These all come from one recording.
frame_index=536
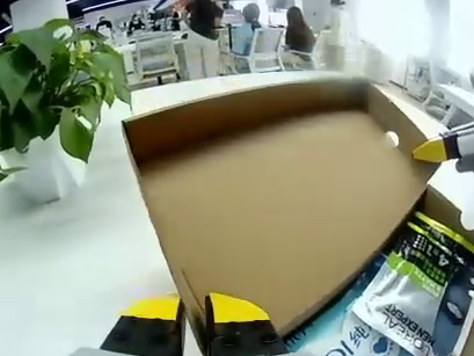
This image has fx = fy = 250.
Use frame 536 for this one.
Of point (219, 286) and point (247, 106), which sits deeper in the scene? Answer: point (247, 106)
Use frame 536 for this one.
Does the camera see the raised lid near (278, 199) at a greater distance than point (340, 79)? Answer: no
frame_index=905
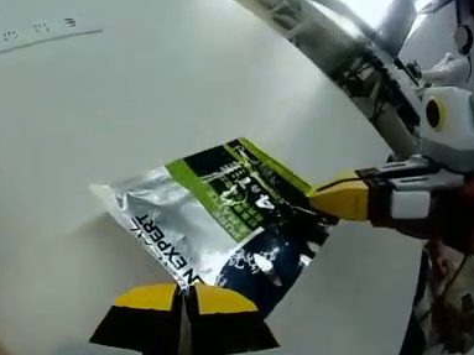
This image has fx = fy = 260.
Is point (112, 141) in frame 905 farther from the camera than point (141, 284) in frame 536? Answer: no
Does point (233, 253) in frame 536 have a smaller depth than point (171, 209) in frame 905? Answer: no
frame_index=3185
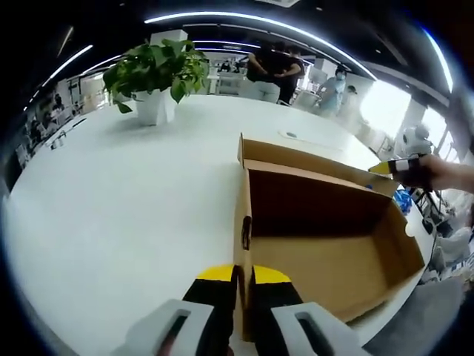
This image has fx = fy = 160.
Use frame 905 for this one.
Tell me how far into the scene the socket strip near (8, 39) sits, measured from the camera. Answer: ~6.9 inches
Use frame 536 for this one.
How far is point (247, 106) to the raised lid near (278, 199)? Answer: ~3.6 inches
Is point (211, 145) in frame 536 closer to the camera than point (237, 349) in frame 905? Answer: no
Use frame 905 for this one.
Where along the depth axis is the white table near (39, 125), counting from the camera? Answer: ~6.2 inches
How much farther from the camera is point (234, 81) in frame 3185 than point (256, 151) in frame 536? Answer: 86.4 inches
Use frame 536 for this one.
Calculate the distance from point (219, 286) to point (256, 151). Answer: ~4.9 inches
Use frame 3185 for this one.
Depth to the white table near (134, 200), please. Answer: ~8.3 inches
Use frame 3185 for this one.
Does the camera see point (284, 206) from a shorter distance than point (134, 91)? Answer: yes
